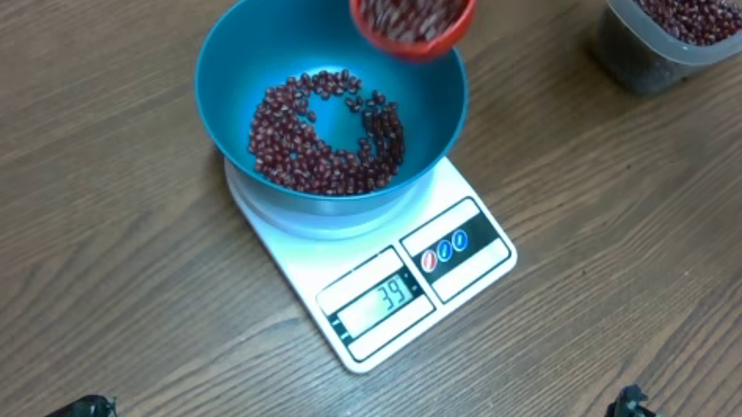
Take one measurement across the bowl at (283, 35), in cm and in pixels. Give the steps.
Real size ≈ 16.3 cm
Edge pixels: (214, 25), (428, 170)
Size in the image = √((428 − 214)² + (170 − 25)²) = 258 px
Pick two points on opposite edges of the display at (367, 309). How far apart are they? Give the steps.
Real size ≈ 5.0 cm
Edge pixels: (345, 325), (405, 285)
Size in the image = √((405 − 345)² + (325 − 285)²) = 72 px
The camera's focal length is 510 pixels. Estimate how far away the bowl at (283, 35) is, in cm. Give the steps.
Distance = focal length × real size ÷ size in the image = 510 × 16.3 ÷ 258 = 32.2 cm
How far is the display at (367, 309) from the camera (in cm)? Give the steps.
Distance = focal length × real size ÷ size in the image = 510 × 5.0 ÷ 72 = 35.4 cm
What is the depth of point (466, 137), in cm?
42.9
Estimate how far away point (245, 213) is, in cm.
36.0
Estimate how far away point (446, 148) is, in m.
0.30
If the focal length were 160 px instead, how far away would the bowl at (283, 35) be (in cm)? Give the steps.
Distance = focal length × real size ÷ size in the image = 160 × 16.3 ÷ 258 = 10.1 cm
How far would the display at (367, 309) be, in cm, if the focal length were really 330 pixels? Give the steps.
Distance = focal length × real size ÷ size in the image = 330 × 5.0 ÷ 72 = 22.9 cm
